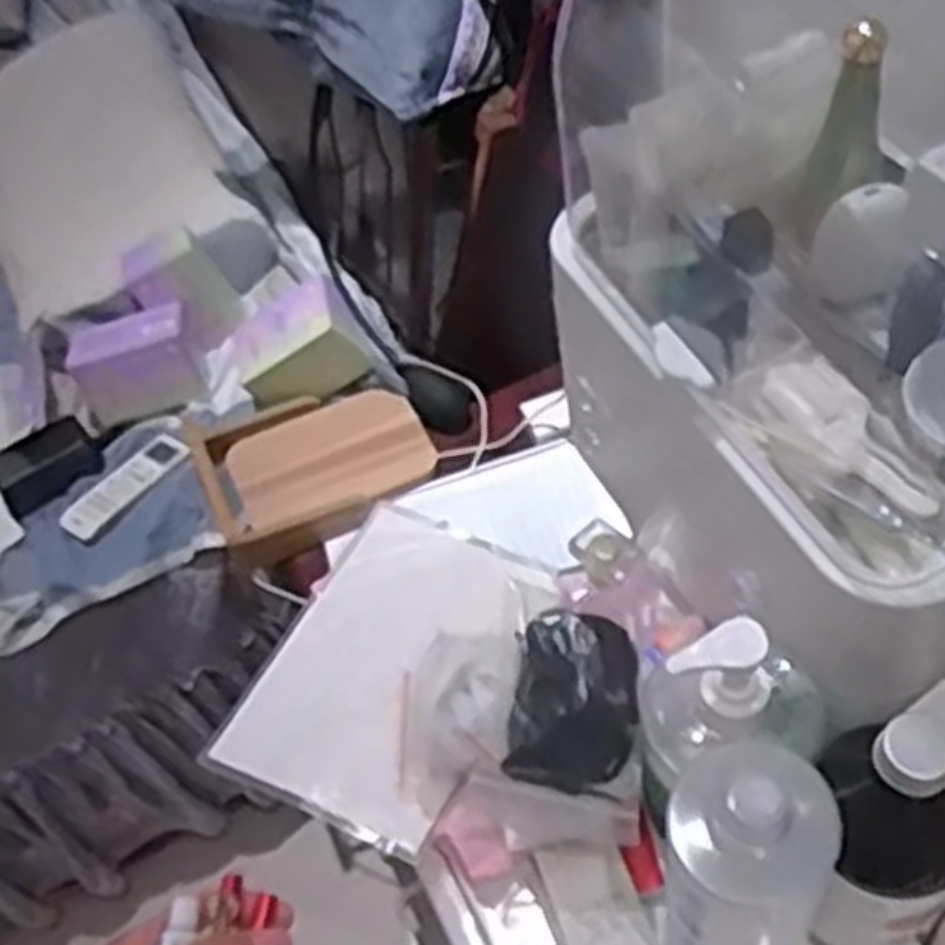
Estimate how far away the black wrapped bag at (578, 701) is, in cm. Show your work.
Edges: (567, 607), (568, 795)
Actual span ≈ 8.9 cm
Apparent span = √((568 - 567)² + (795 - 607)²) = 188 px
Focal length ≈ 1190 px
Depth = focal length × actual span / apparent span = 1190 × 8.9 / 188 = 56.3 cm
